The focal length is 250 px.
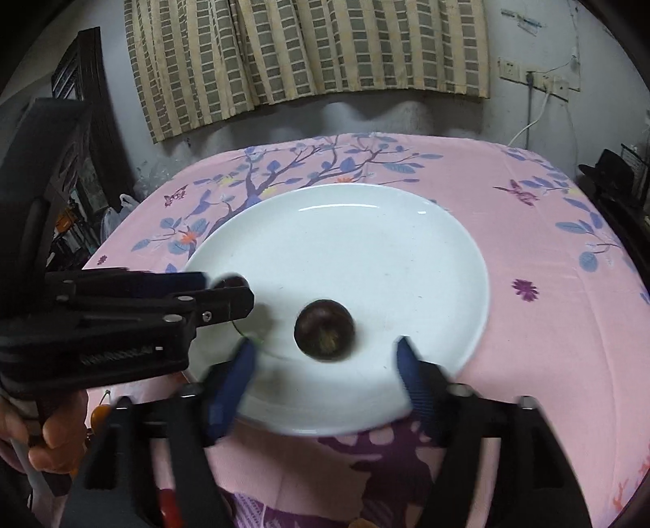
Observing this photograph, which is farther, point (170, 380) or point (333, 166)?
point (333, 166)

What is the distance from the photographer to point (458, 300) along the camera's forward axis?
158 mm

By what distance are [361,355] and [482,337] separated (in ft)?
0.292

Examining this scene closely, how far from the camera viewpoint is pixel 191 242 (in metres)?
0.298

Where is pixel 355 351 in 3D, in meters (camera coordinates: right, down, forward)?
(0.019, 0.050, 0.160)

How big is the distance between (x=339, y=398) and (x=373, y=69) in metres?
0.865

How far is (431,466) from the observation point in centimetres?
10.1

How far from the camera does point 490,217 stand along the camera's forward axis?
0.238 metres

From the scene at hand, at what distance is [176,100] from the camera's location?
71.4 centimetres

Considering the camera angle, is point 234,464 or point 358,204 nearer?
point 234,464

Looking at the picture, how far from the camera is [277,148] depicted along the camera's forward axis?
485 mm

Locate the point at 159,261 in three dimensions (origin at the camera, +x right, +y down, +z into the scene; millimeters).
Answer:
(-224, -20, 282)

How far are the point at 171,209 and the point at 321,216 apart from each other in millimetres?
305

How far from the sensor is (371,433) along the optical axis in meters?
0.123

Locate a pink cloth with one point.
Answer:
(548, 284)

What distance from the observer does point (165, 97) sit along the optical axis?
2.216 feet

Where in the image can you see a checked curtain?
(308,53)

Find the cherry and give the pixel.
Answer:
(231, 282)

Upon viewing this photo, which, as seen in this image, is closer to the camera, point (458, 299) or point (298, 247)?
point (458, 299)

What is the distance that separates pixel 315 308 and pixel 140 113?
1.499 meters
